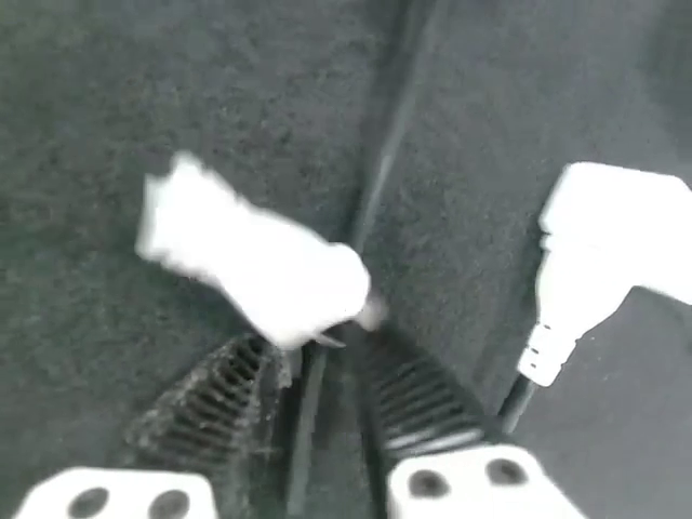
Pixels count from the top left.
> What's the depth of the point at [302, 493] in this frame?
Approximately 13.0 cm
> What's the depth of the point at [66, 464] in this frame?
Approximately 10.1 cm
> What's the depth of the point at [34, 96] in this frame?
Approximately 7.8 cm
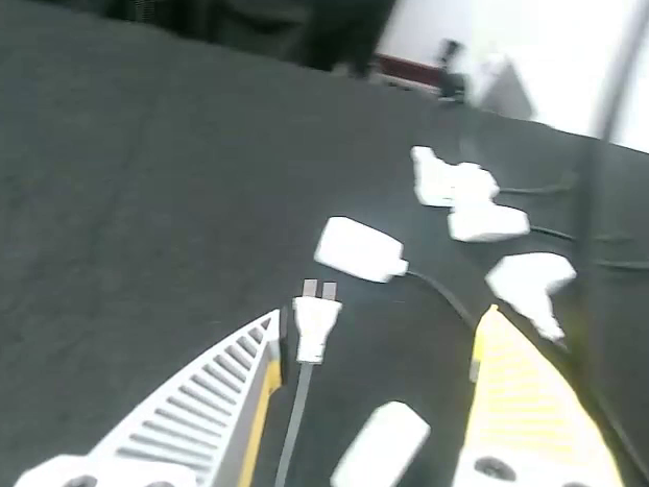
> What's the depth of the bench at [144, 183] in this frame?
Approximately 31.8 cm
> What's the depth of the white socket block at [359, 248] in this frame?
Approximately 31.6 cm
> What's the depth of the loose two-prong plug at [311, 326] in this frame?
Approximately 28.4 cm
